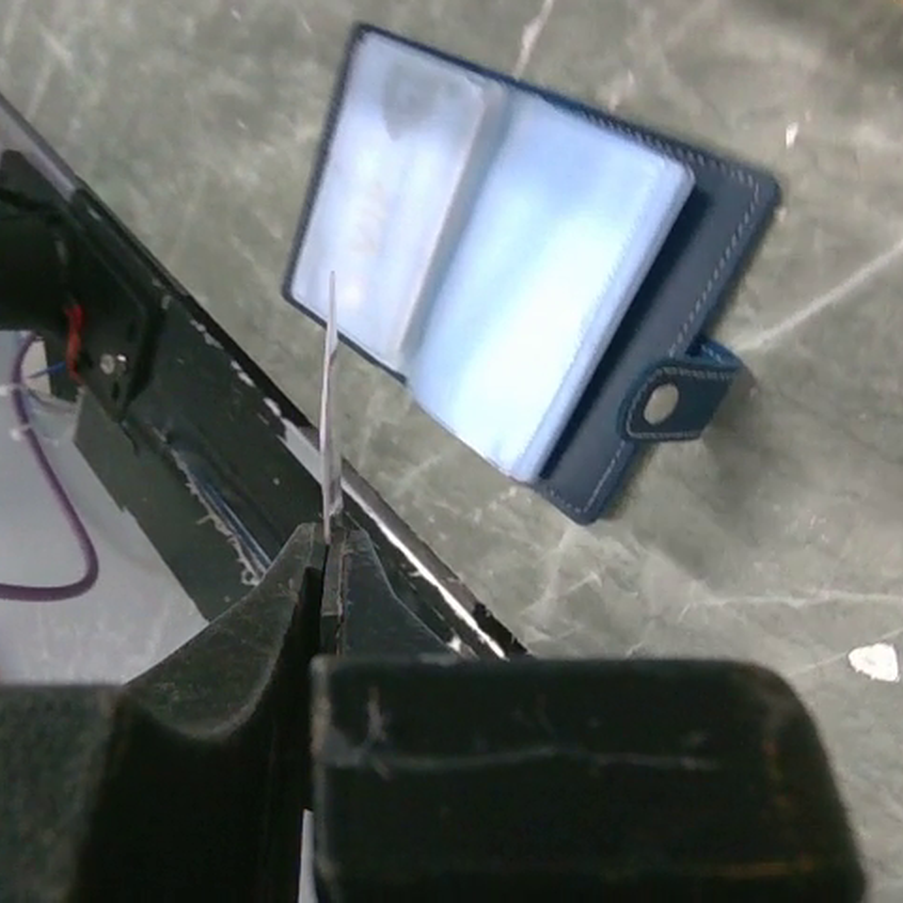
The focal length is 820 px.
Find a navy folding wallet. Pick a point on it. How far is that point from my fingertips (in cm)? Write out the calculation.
Where the fingertips would meet: at (334, 550), depth ~ 14.9 cm
Navy folding wallet: at (525, 236), depth ~ 23.2 cm
Forward = object depth - fingertip depth = 23.2 - 14.9 = 8.3 cm
Right of the fingertips ~ 5.1 cm
Down from the fingertips ~ -7.9 cm
Distance = sqrt(forward**2 + right**2 + down**2) = sqrt(8.3**2 + 5.1**2 + (-7.9)**2) = 12.5 cm
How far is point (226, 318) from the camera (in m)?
0.363
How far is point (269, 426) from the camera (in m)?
0.345
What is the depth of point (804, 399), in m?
0.196
